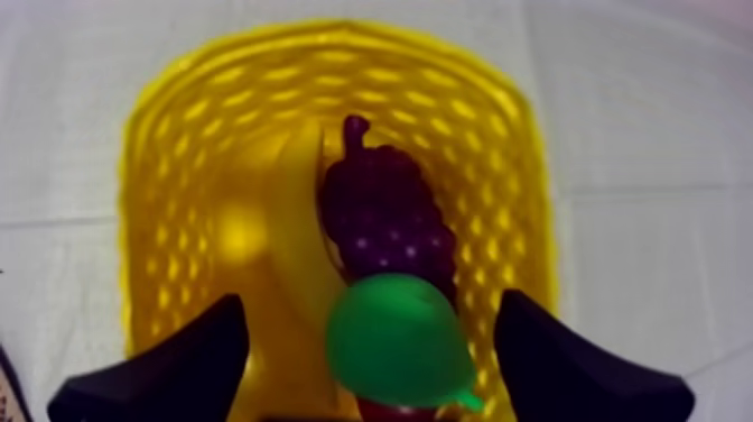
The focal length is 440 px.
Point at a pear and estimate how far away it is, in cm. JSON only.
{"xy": [398, 338], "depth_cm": 18.2}
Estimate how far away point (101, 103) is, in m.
0.246
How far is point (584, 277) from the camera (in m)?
0.298
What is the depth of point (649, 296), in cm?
30.9
